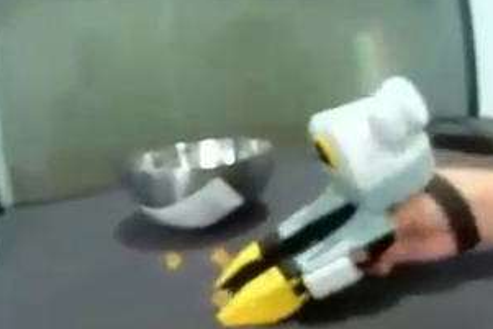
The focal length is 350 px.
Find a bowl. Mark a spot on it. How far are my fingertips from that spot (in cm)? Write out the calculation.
Where the fingertips would meet: at (256, 312), depth ≈ 12.4 cm
Bowl: at (189, 182), depth ≈ 34.3 cm
Forward = object depth - fingertip depth = 34.3 - 12.4 = 21.9 cm
Right of the fingertips ≈ -7.2 cm
Down from the fingertips ≈ -4.6 cm
Distance = √(forward² + right² + down²) = √(21.9² + (-7.2)² + (-4.6)²) = 23.5 cm
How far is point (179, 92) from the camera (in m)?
0.743
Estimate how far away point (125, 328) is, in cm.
22.7
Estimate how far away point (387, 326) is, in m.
0.209
